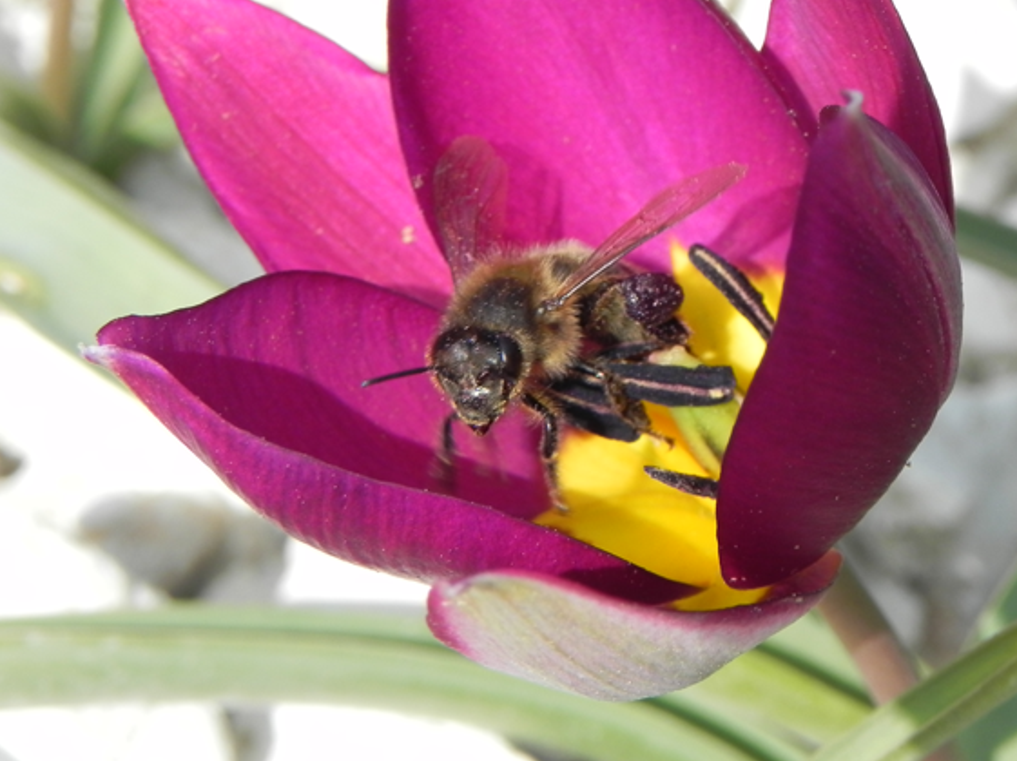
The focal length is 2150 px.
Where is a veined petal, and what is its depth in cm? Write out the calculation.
Location: (332, 432)
Edges: (131, 317), (664, 600)
Size in pixels = √((664 - 131)² + (600 - 317)²) = 603 px
Real size ≈ 2.8 cm
Depth = focal length · real size / size in pixels = 2150 · 2.8 / 603 = 10.0 cm
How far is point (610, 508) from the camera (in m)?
0.120
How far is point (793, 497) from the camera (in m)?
0.096
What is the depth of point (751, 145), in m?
0.114
